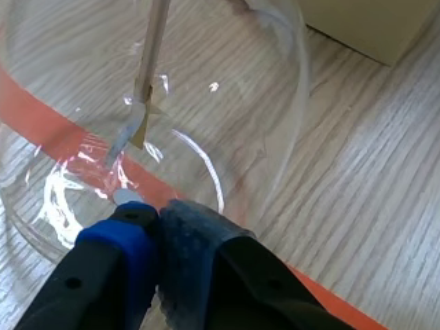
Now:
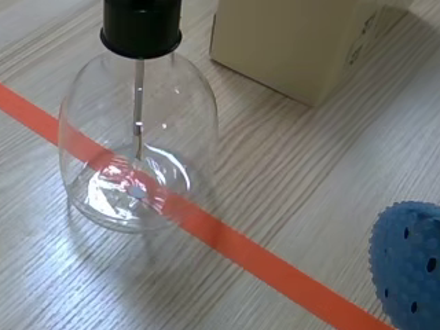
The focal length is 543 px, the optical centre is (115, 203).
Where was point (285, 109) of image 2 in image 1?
[347, 65]
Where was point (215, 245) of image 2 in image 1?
hidden
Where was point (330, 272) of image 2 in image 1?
out of view
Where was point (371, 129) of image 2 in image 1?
out of view
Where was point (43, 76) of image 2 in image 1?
out of view
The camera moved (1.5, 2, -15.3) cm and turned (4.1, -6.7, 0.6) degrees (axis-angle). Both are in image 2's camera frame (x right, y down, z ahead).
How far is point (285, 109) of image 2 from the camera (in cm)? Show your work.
Same point in image 1: (347, 65)
Lens distortion: small
Without the rotation = (347, 65) rotated by (-4.1, 6.7, -0.6) degrees = (420, 96)
Parallax in x = 420 - 285 = 135 px
Pixels from centre = 420 - 115 = 305 px
Depth = (focal length × move right - pixels from centre × move ahead) / parallax = (543 × 1.5 - 305 × (-15.3)) / 135 = (814.5 - (-4666.5)) / 135 = 5481 / 135 = 40.6 cm
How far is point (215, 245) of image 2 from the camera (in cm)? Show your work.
Same point in image 1: hidden, so can't triangulate
Estimated depth ≈ 32.6 cm
